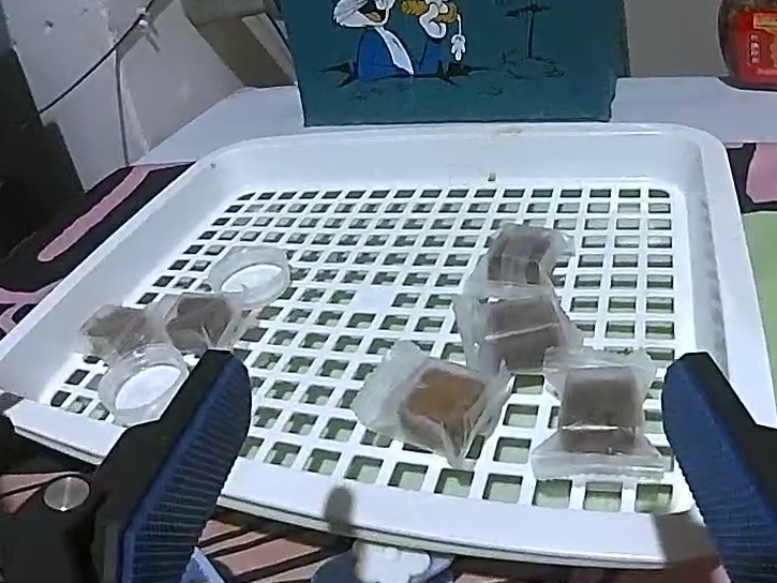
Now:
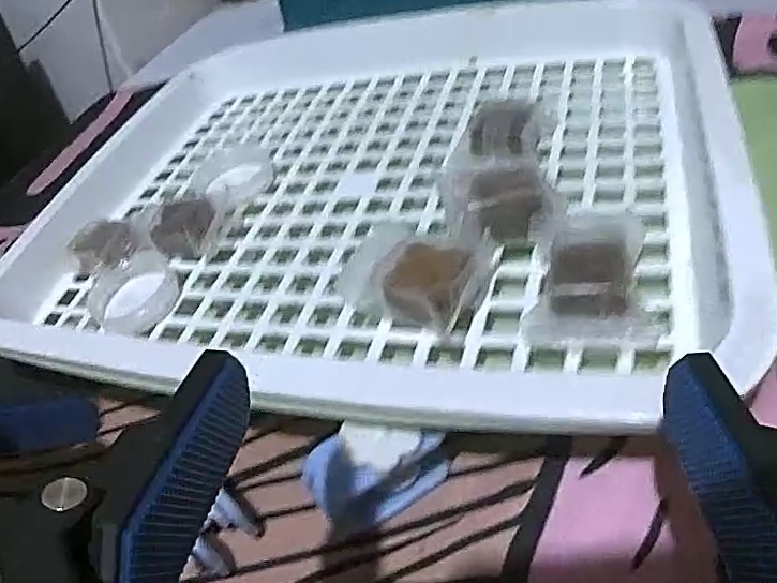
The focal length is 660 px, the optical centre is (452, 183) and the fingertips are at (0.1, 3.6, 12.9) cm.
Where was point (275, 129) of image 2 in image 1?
[293, 230]
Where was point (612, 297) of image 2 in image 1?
[621, 434]
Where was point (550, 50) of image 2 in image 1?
[568, 174]
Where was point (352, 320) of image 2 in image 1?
[364, 438]
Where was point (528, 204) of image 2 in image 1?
[544, 338]
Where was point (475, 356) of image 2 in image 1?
[484, 482]
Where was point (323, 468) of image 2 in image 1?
[331, 580]
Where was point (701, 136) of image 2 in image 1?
[712, 271]
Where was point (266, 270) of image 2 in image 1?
[280, 377]
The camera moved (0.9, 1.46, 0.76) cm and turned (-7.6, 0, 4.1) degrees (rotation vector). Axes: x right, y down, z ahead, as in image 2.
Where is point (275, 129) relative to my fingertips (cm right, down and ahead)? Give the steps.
Match in image 1: (293, 230)
Lens distortion: too large to triangulate
Depth ≈ 35.9 cm
Right of the camera ≈ -9.9 cm
Down from the camera ≈ -3.1 cm
From the fingertips = (right, down, depth) - fingertips = (-9.9, -3.1, 35.9) - (0.1, 3.6, 12.9) = (-10.0, -6.7, 23.0) cm
Between the fingers? no
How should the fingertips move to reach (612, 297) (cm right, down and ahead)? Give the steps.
Match in image 1: (621, 434)
Lens distortion: too large to triangulate
Depth ≈ 18.9 cm
Right of the camera ≈ 4.7 cm
Down from the camera ≈ 3.4 cm
From the fingertips = (right, down, depth) - fingertips = (4.7, 3.4, 18.9) - (0.1, 3.6, 12.9) = (4.6, -0.2, 6.0) cm
Between the fingers? no
